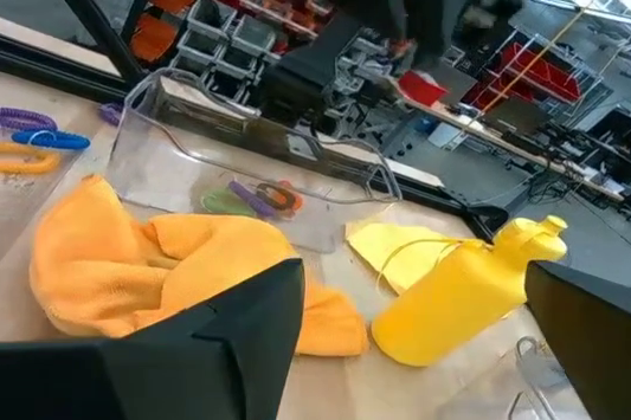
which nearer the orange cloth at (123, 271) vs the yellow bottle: The orange cloth.
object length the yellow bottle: 8.0 inches.
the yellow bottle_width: 2.7 inches.
